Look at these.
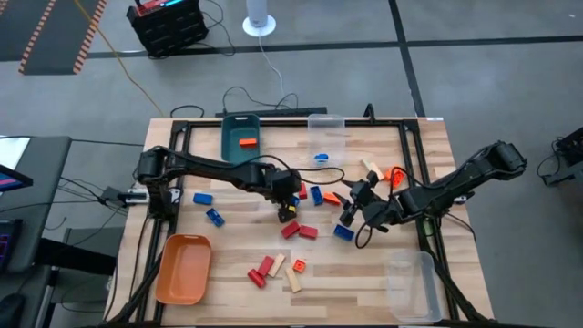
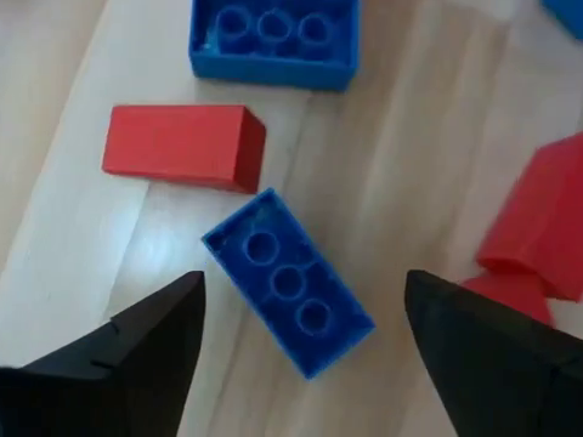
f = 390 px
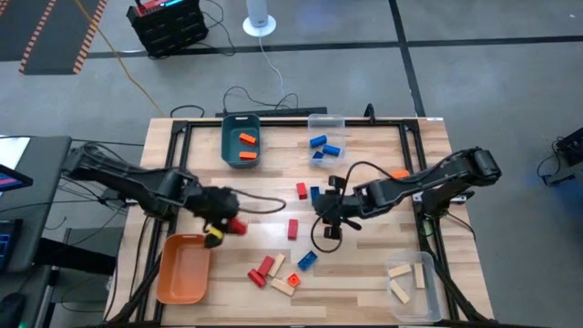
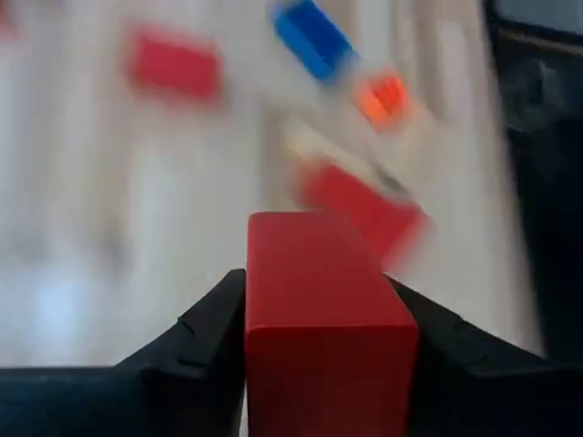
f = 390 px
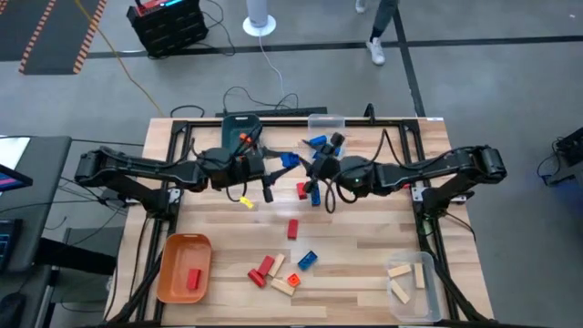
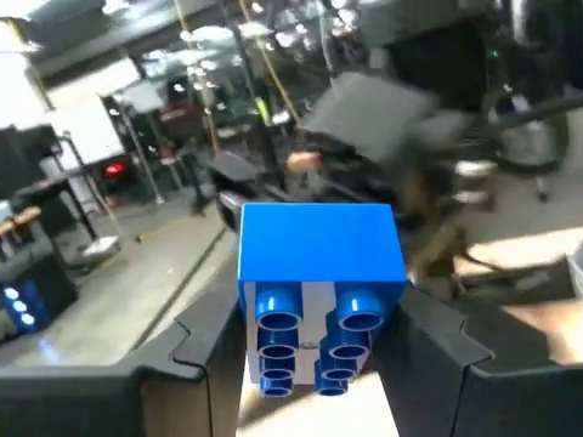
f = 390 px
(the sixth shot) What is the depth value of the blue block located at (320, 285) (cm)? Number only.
7.5

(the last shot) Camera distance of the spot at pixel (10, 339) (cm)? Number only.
299.0

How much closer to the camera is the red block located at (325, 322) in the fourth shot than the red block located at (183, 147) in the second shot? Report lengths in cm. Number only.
8.0

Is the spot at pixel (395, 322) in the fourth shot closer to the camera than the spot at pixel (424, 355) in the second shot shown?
Yes

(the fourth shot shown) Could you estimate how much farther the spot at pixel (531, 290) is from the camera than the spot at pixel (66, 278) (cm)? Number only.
11.6

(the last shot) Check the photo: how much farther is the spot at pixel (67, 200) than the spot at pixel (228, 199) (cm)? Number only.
361.3

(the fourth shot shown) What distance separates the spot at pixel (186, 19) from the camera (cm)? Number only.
29.7

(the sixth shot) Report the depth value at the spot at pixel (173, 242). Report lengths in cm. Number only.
398.1

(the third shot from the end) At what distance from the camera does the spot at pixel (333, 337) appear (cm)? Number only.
6.7

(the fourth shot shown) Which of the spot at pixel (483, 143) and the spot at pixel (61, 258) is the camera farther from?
spot at pixel (483, 143)

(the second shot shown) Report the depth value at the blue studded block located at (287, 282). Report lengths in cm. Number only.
14.5

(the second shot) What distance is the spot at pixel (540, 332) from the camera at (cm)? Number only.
7.2

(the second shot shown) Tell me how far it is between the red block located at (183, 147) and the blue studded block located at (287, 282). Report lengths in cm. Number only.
6.4

